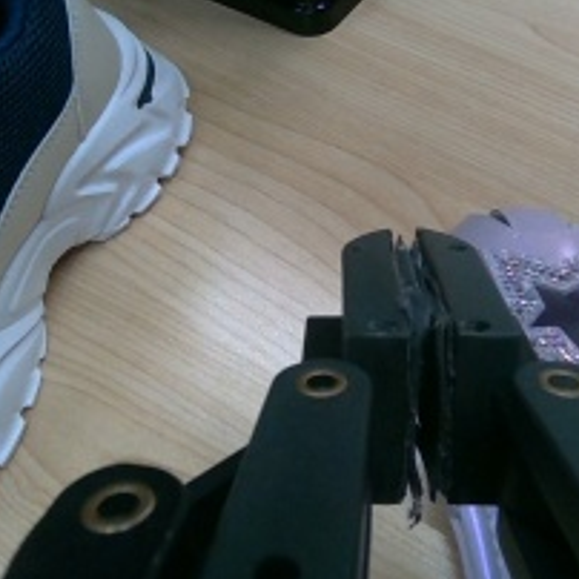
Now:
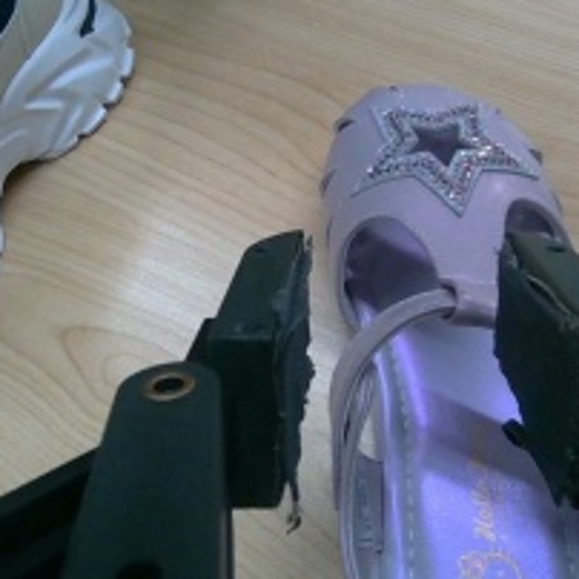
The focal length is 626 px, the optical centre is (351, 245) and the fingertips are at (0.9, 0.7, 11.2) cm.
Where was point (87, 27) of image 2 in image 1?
[145, 96]
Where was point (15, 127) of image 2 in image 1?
[65, 216]
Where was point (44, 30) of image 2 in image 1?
[100, 107]
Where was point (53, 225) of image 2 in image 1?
[101, 324]
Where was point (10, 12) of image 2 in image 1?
[66, 96]
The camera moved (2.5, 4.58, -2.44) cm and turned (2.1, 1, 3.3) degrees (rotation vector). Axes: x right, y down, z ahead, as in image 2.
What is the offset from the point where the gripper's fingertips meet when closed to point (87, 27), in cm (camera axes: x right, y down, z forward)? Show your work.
Match in image 1: (145, 96)
Lens distortion: small
Without the rotation = (145, 96) rotated by (-2.1, -1, -3.3) degrees = (127, 132)
Shift in y = 132 − 27 = 105 px
Pixels from centre = 132 − 245 = -113 px
Depth = (focal length × move down − pixels from centre × move ahead) ÷ shift = (626 × 4.58 − (-113) × (-2.44)) ÷ 105 = (2867.08 − 275.72) ÷ 105 = 2591.36 ÷ 105 = 24.7 cm
Right of the camera = (x − centre x) × depth ÷ focal length = (87 − 351) × 24.7 ÷ 626 = -10.4 cm
Down from the camera = (y − centre y) × depth ÷ focal length = (27 − 245) × 24.7 ÷ 626 = -8.6 cm
Offset = (right, down, depth) − fingertips = (-10.4, -8.6, 24.7) − (0.9, 0.7, 11.2) = (-11.3, -9.3, 13.5) cm
Between the fingers? no
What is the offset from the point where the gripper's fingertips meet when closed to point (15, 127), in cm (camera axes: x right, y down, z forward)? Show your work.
Match in image 1: (65, 216)
Lens distortion: small
Without the rotation = (65, 216) rotated by (-2.1, -1, -3.3) degrees = (51, 256)
Shift in y = 256 − 127 = 129 px
Pixels from centre = 256 − 245 = 11 px
Depth = (focal length × move down − pixels from centre × move ahead) ÷ shift = (626 × 4.58 − 11 × (-2.44)) ÷ 129 = (2867.08 − (-26.84)) ÷ 129 = 2893.92 ÷ 129 = 22.4 cm
Right of the camera = (x − centre x) × depth ÷ focal length = (15 − 351) × 22.4 ÷ 626 = -12.0 cm
Down from the camera = (y − centre y) × depth ÷ focal length = (127 − 245) × 22.4 ÷ 626 = -4.2 cm
Offset = (right, down, depth) − fingertips = (-12.0, -4.2, 22.4) − (0.9, 0.7, 11.2) = (-12.9, -4.9, 11.2) cm
Between the fingers? no
